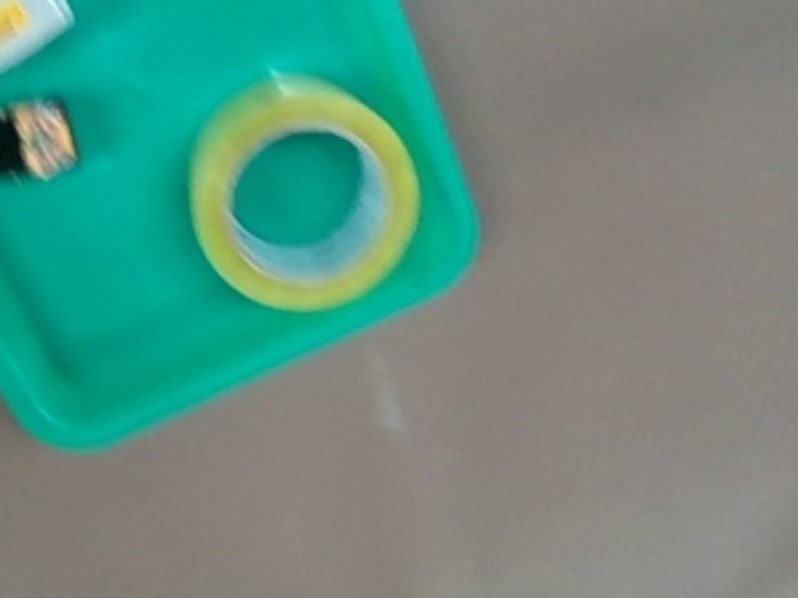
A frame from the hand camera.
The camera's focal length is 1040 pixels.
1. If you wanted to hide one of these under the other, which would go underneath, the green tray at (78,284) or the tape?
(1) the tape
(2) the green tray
(1) the tape
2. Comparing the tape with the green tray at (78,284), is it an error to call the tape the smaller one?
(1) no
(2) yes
(1) no
